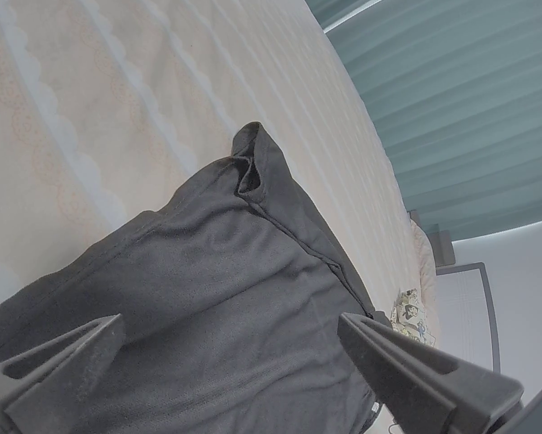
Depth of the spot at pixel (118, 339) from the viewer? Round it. 8 centimeters, roughly.
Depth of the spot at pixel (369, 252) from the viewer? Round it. 53 centimeters, roughly.
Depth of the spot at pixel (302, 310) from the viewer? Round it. 26 centimeters, roughly.
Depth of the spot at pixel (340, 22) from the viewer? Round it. 112 centimeters, roughly.
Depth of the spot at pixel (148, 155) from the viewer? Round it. 15 centimeters, roughly.
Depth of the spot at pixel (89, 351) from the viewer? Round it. 6 centimeters, roughly.
